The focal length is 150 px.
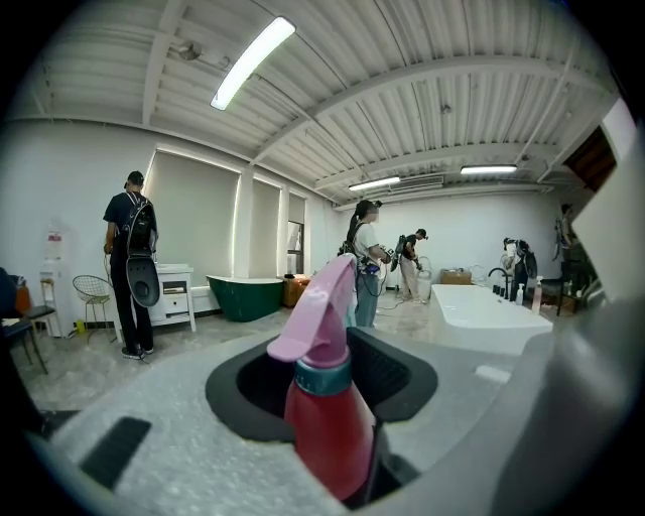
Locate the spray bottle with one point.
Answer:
(328,424)

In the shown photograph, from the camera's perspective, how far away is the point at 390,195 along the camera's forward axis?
3.762 m

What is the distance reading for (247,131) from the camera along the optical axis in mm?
1898

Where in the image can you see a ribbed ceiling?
(423, 112)

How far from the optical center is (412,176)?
118.15 inches

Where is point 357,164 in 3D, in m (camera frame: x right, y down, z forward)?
(0.657, -1.772, 2.671)

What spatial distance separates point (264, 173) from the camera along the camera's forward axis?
285.8 centimetres

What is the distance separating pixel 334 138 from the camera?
6.584 ft

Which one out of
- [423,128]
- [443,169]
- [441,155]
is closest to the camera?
[423,128]

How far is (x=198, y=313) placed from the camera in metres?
1.868

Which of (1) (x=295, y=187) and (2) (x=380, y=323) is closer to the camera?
(2) (x=380, y=323)

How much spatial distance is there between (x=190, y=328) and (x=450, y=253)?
5.261 m

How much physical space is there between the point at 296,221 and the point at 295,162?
1.426 metres

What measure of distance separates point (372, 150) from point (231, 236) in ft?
10.046

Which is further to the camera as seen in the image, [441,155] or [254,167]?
[254,167]

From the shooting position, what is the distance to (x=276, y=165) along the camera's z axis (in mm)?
2828

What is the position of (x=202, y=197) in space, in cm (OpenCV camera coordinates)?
(-198.1, -95.8, 200.5)

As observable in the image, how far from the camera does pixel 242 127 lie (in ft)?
5.876

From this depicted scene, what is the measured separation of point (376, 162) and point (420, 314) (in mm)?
3040
